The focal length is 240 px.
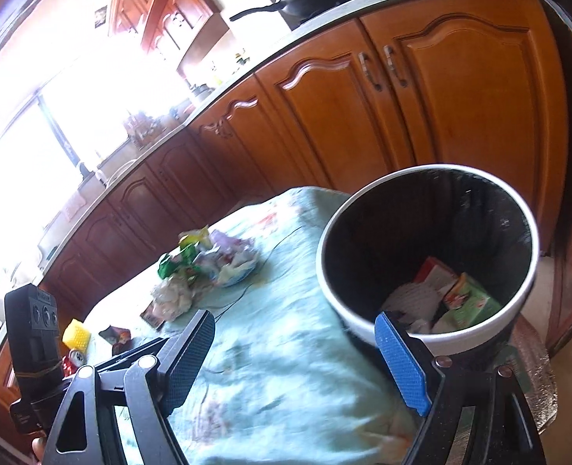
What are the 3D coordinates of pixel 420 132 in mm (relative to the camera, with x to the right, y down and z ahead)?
(348, -267, 517)

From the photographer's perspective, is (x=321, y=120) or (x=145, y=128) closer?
(x=321, y=120)

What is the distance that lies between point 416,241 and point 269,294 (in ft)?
0.631

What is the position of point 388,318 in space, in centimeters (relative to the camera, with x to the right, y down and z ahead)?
(4.7, 3.9, 9.7)

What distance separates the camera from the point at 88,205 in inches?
57.53

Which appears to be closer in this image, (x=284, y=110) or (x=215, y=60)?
(x=284, y=110)

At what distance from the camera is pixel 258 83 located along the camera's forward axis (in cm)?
75.0

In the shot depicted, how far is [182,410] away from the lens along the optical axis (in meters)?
0.176

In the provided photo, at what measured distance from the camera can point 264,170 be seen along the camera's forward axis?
118.6 cm

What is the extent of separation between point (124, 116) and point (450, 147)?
2289 mm

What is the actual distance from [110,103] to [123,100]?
5.12 inches

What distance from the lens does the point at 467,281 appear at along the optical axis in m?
0.224

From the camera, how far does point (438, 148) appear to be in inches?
20.17

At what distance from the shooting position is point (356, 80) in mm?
527

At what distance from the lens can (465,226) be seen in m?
0.219

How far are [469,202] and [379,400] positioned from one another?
21.8 cm

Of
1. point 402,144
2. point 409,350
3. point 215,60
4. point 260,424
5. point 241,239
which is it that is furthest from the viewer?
point 215,60

